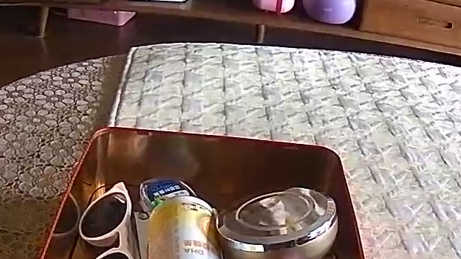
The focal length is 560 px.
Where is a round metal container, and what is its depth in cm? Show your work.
Pixel: (289, 225)
Opposite edges: (221, 244), (337, 221)
Apparent size = √((337 - 221)² + (244 - 221)²) = 118 px
Actual size ≈ 7.1 cm
Distance from the camera = focal length · actual size / apparent size = 560 · 7.1 / 118 = 33.7 cm
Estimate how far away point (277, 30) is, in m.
1.96
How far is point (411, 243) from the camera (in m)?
0.43
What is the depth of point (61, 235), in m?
0.33
